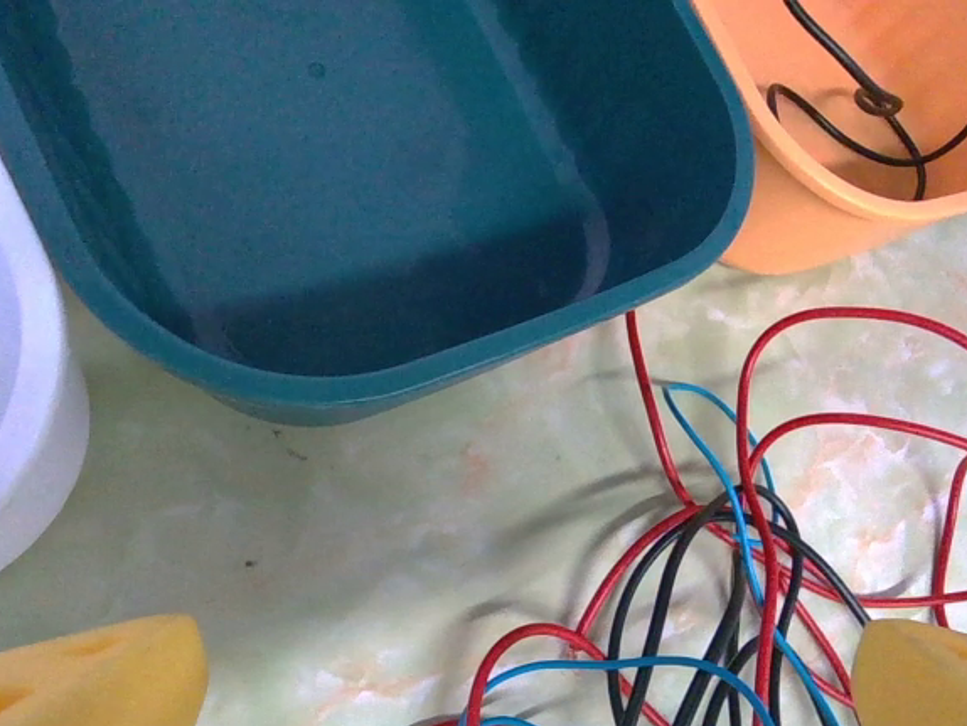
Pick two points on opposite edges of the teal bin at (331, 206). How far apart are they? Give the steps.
Physical span ≈ 15.0 cm
Opposite edges: (32, 212), (743, 212)
Span in pixels = 743 - 32 = 711 px
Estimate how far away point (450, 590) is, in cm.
18.3
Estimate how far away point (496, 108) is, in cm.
22.6
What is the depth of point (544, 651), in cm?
18.6
